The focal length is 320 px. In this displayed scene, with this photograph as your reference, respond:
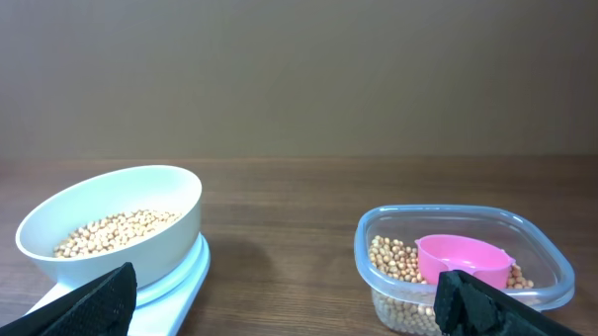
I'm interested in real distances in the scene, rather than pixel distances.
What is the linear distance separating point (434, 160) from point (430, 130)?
5.5 centimetres

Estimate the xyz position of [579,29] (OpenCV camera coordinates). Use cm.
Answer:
(42.7, -21.1, 49.4)

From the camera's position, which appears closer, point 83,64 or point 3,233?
point 3,233

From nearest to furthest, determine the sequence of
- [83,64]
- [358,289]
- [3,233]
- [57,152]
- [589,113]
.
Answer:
[358,289]
[3,233]
[589,113]
[83,64]
[57,152]

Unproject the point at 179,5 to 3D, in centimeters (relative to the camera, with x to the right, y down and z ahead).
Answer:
(-20.6, -28.0, 54.3)

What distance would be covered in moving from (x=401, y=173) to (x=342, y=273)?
259 millimetres

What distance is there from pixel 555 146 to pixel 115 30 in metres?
0.823

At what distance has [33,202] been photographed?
544 millimetres

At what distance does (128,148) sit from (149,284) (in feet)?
1.580

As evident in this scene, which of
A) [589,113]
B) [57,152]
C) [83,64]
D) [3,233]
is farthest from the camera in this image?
[57,152]

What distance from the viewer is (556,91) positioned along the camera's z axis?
53.5cm

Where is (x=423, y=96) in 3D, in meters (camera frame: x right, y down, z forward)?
(0.218, -0.126, 0.565)

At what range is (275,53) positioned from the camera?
1.843ft

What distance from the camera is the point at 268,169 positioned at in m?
0.601

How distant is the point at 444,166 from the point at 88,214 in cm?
53.8

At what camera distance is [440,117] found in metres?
0.577

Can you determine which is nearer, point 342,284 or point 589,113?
point 342,284

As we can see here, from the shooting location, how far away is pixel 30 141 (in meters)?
0.706

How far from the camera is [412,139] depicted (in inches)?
23.71

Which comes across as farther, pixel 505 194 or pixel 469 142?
pixel 469 142

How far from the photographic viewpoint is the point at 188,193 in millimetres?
369

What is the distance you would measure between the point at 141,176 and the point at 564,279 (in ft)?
1.382

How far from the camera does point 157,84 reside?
612 millimetres
